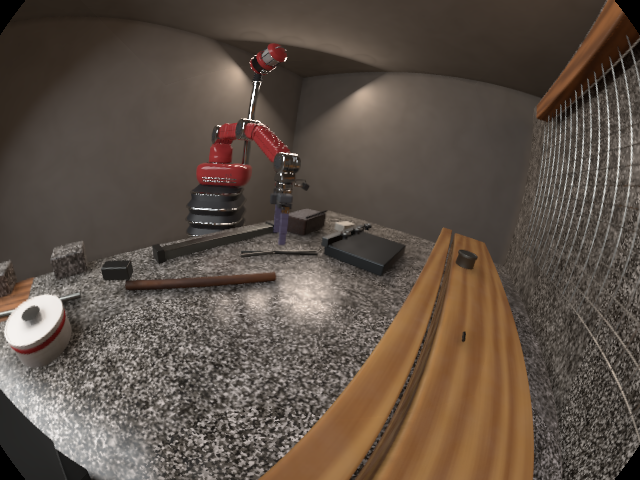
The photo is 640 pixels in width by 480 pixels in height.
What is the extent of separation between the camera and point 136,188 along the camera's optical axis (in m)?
1.565

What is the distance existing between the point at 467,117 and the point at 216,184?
2397 mm

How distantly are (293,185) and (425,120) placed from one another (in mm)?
2065

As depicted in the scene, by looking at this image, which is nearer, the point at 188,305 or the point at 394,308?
the point at 188,305

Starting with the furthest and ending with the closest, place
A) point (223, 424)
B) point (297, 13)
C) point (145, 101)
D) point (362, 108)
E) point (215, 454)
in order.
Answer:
point (362, 108) → point (145, 101) → point (297, 13) → point (223, 424) → point (215, 454)

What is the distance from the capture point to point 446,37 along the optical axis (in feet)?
3.628

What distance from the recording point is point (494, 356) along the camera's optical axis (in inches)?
10.74

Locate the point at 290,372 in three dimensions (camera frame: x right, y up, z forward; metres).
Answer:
(-0.057, -0.255, 0.387)

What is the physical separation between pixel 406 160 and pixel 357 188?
68.7 centimetres

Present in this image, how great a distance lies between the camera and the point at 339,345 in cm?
47.9

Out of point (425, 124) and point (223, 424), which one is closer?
point (223, 424)

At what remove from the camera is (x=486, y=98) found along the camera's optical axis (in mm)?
1600

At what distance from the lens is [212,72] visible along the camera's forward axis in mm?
1727

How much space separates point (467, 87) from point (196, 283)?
110.32 inches

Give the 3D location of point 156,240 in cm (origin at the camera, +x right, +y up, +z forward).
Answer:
(-163.1, -0.5, 188.2)

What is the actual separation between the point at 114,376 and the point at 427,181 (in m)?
2.634

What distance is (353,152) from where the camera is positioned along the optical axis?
2.617 metres

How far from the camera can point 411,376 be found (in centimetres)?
38.2

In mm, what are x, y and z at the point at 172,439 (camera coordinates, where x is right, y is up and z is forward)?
(-219, -297, 195)

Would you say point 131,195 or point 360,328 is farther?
point 131,195

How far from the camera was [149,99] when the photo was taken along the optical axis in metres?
1.352

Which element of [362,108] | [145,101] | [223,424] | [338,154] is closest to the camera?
[223,424]

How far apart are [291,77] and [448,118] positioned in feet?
6.896
